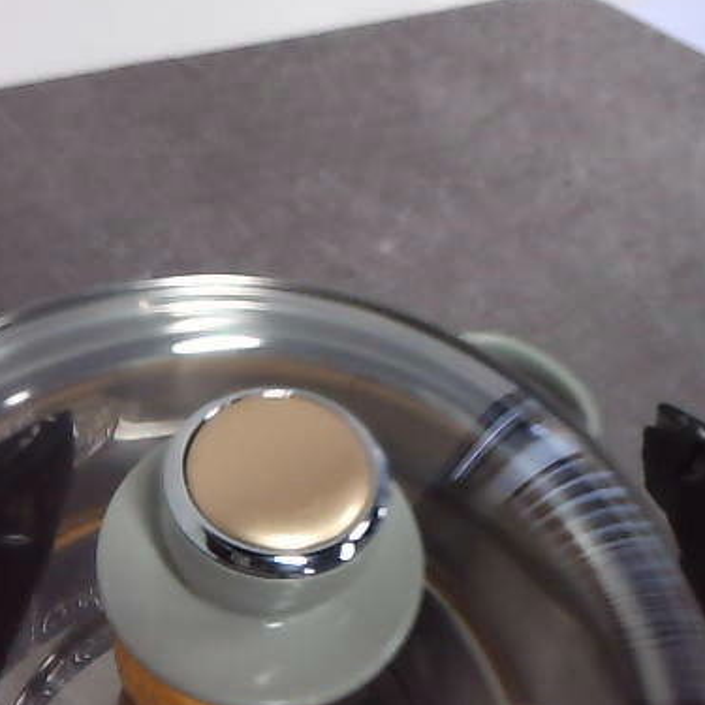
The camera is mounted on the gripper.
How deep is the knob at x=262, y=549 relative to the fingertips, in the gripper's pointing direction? 21 millimetres
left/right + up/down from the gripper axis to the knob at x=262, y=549 left by 20 millimetres, then down by 38 millimetres
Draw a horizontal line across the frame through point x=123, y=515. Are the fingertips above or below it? above
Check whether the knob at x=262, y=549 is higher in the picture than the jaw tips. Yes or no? no
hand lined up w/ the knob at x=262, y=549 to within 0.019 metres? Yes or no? no
